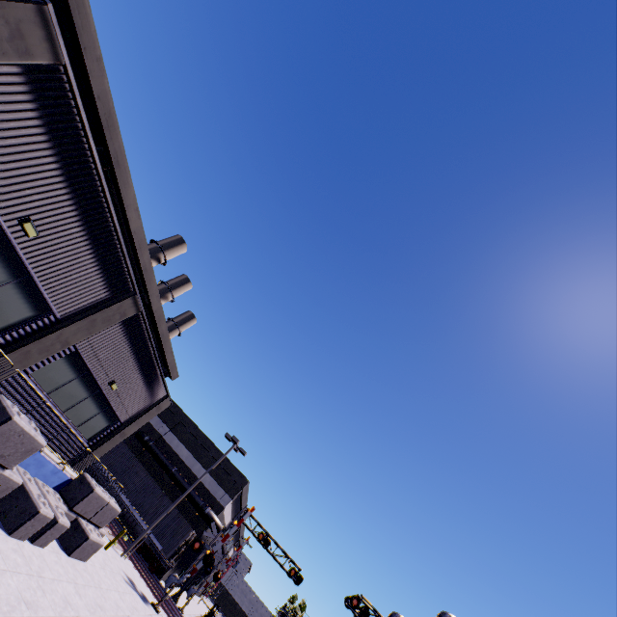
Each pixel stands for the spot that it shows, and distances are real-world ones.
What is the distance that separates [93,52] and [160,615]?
2971 cm

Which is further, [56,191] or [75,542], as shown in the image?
[75,542]

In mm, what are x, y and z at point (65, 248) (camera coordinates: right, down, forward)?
(-7219, -1787, 9148)

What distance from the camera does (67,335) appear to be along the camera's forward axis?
34.5ft

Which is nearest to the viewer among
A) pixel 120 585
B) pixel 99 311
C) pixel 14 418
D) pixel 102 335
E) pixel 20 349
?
pixel 14 418

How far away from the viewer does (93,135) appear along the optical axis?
49.0 ft

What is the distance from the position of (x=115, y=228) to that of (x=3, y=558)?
9.12 meters

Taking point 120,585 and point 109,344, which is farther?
point 120,585

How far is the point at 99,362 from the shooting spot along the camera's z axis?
12.5 metres

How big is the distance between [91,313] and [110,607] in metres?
11.5

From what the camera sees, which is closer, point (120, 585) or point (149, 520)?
point (120, 585)

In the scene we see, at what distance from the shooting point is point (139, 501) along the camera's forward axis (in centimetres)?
2791

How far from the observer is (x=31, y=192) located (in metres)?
7.81

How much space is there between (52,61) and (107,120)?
9271 millimetres

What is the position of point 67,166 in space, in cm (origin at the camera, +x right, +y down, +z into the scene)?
(-632, -373, 810)

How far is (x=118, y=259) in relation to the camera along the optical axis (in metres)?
10.7

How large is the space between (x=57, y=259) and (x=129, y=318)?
150 inches

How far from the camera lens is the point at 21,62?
6.36 metres

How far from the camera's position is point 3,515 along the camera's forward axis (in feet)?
29.1

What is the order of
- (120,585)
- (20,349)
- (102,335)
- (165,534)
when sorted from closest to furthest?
(20,349)
(102,335)
(120,585)
(165,534)

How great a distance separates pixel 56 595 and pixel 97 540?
183 inches

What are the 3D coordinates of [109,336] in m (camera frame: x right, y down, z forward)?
(-7.86, 1.12, 12.19)

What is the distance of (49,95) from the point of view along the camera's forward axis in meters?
7.11
